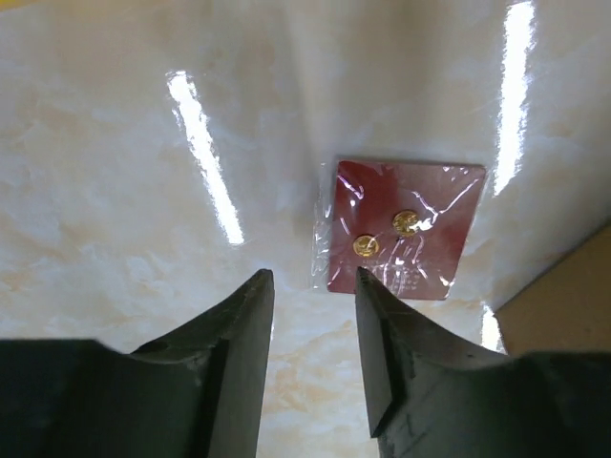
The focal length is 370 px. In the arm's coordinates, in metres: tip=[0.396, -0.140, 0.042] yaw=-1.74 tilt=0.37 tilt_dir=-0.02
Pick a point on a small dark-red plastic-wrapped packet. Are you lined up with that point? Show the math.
Small dark-red plastic-wrapped packet: pixel (395, 219)
Spot straight below the gripper: (316, 244)
Error right in the image ≈ 0.034 m
Error up in the image ≈ 0.015 m
Image right, in the arm's axes = (cos(yaw), sin(yaw)) = (cos(-1.74), sin(-1.74)) = (-0.168, -0.986)
Image up, in the arm's axes = (-sin(yaw), cos(yaw)) = (0.986, -0.168)
Move = error right × image right + error up × image up = 0.034 × (-0.168, -0.986) + 0.015 × (0.986, -0.168) = (0.009, -0.036) m
New position = tip + move = (0.396, -0.140) + (0.009, -0.036) = (0.405, -0.176) m
Distance to move = √(0.009² + (-0.036)²) = 0.037 m
Lined up (within 0.02 m)? 0.037 ≥ 0.02, so no
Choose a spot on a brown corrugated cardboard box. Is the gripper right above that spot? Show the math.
Brown corrugated cardboard box: pixel (560, 312)
Spot straight below the gripper: (316, 244)
Error right in the image ≈ 0.102 m
Error up in the image ≈ -0.015 m
Image right, in the arm's axes = (cos(yaw), sin(yaw)) = (cos(-1.74), sin(-1.74)) = (-0.168, -0.986)
Image up, in the arm's axes = (-sin(yaw), cos(yaw)) = (0.986, -0.168)
Move = error right × image right + error up × image up = 0.102 × (-0.168, -0.986) + (-0.015) × (0.986, -0.168) = (-0.032, -0.098) m
New position = tip + move = (0.396, -0.140) + (-0.032, -0.098) = (0.364, -0.238) m
Distance to move = √((-0.032)² + (-0.098)²) = 0.103 m
Lined up (within 0.02 m)? 0.103 ≥ 0.02, so no
